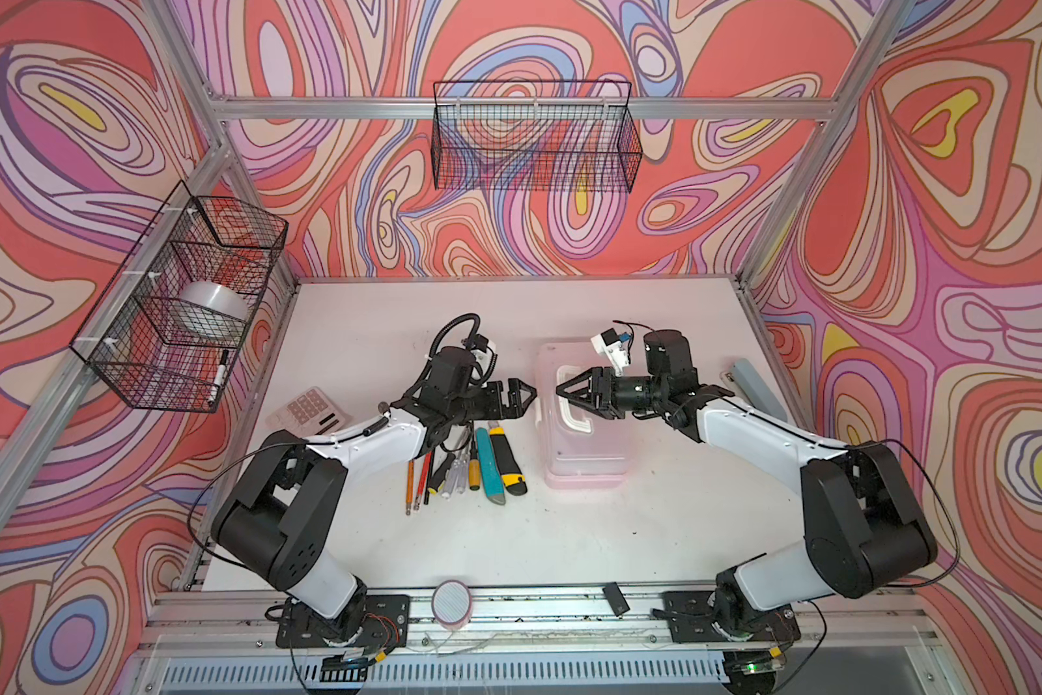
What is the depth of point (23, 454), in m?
0.532
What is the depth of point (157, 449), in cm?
78.9
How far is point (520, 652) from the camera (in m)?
0.729
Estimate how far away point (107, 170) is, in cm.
69.3
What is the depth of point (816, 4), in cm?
81.5
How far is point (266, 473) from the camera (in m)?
0.470
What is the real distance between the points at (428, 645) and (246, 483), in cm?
44.5
